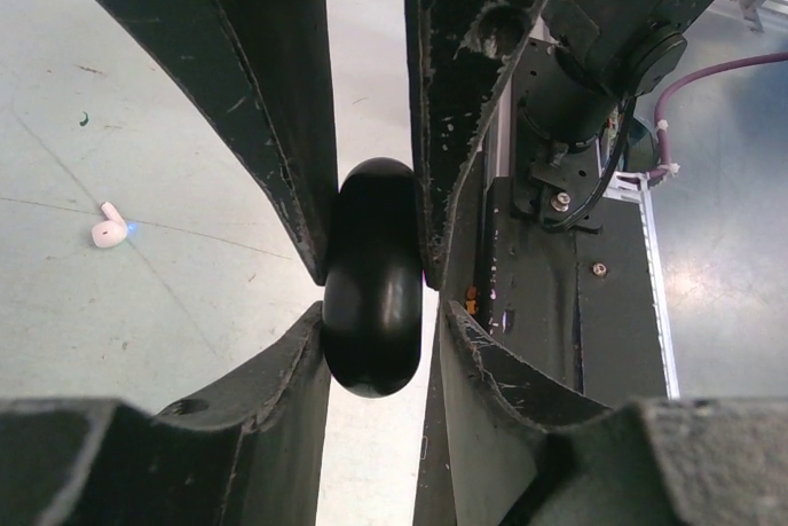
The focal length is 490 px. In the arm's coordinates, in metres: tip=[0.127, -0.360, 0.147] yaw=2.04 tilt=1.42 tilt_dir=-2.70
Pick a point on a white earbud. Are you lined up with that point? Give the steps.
White earbud: at (109, 233)
Going straight down, the gripper lands at: (389, 310)
Error right in the picture: about -0.142 m
Error up in the picture: about 0.096 m
Picture right, in the arm's axes = (cos(yaw), sin(yaw)) = (cos(2.04), sin(2.04)) = (-0.452, 0.892)
Picture up, in the arm's axes = (-sin(yaw), cos(yaw)) = (-0.892, -0.452)
Move = error right * picture right + error up * picture up = -0.142 * (-0.452, 0.892) + 0.096 * (-0.892, -0.452) = (-0.021, -0.170) m
New position = tip + move = (0.127, -0.360) + (-0.021, -0.170) = (0.106, -0.530) m
Distance to move = sqrt((-0.021)^2 + (-0.170)^2) = 0.171 m
Lined up (within 0.02 m)? 0.171 >= 0.02, so no
